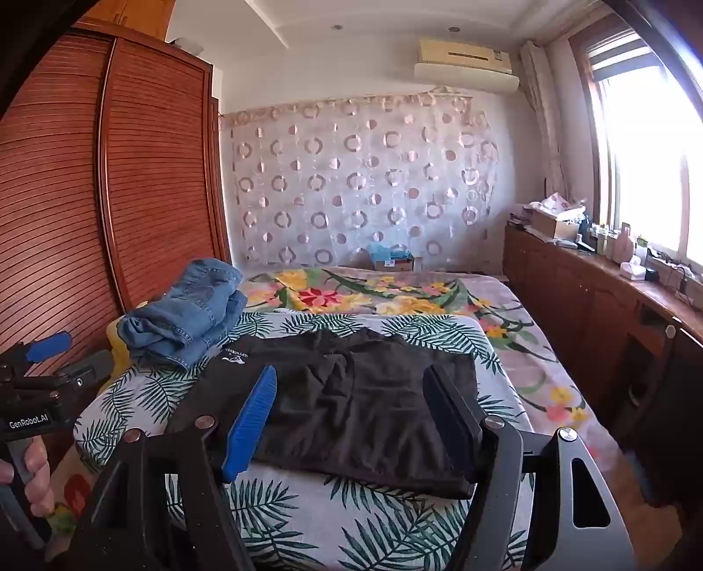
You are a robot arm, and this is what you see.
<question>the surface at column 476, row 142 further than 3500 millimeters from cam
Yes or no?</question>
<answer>no</answer>
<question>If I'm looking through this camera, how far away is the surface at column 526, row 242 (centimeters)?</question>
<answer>159.6</answer>
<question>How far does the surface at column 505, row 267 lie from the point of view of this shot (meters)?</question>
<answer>1.920</answer>
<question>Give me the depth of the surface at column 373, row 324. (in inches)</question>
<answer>17.3</answer>
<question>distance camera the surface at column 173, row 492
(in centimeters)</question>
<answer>15.2</answer>
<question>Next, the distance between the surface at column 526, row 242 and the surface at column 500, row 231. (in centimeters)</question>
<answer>34.0</answer>
